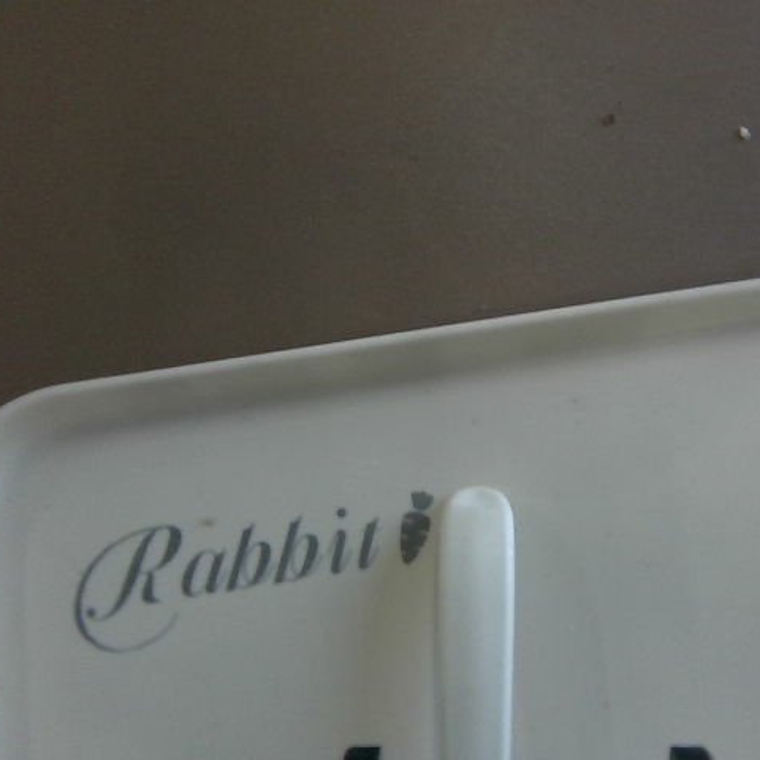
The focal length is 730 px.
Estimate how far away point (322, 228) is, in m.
0.196
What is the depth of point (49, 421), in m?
0.177
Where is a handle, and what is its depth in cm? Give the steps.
Location: (478, 534)
Endpoints: (437, 623), (513, 623)
Size in pixels = 513 − 437 = 76 px
True size ≈ 1.8 cm
Distance from the camera = focal length × true size ÷ size in pixels = 730 × 1.8 ÷ 76 = 17.3 cm
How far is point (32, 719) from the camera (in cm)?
16.8
